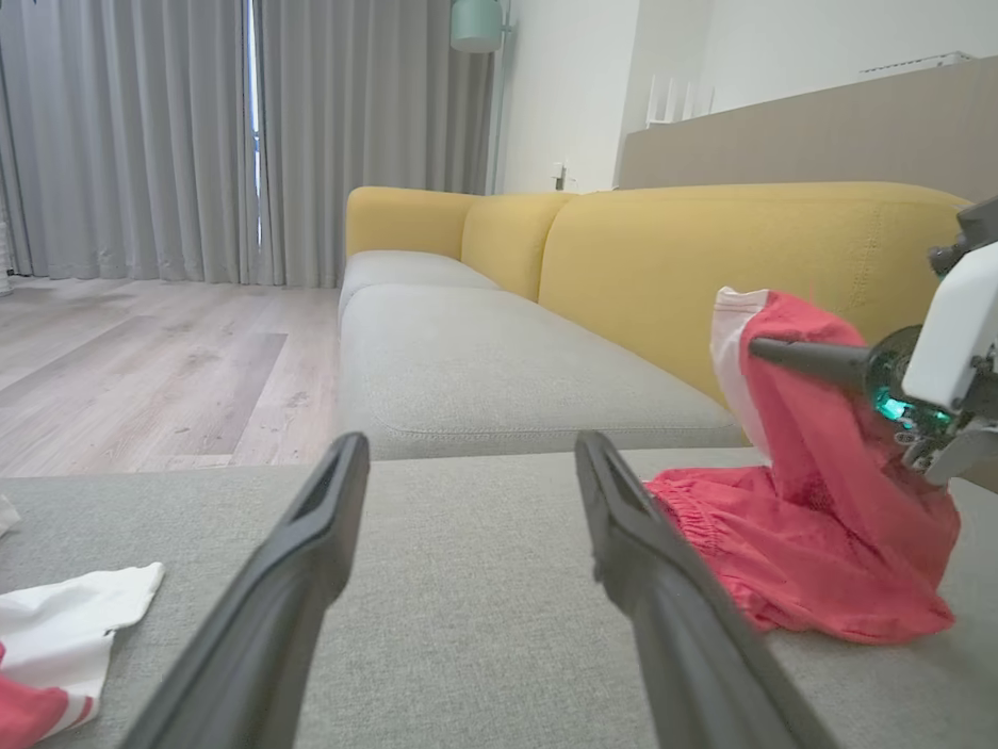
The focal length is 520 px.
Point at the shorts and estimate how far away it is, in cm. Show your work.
Location: (810, 533)
Opposite edges: (710, 335), (885, 644)
Span in the image = √((885 − 710)² + (644 − 335)²) = 355 px
Real span ≈ 20.6 cm
Depth = focal length × real span ÷ span in the image = 520 × 20.6 ÷ 355 = 30.2 cm
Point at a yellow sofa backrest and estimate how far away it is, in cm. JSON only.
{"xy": [746, 245], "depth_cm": 82.3}
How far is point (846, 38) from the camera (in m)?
1.240
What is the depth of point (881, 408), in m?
0.248
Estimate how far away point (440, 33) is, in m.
3.182
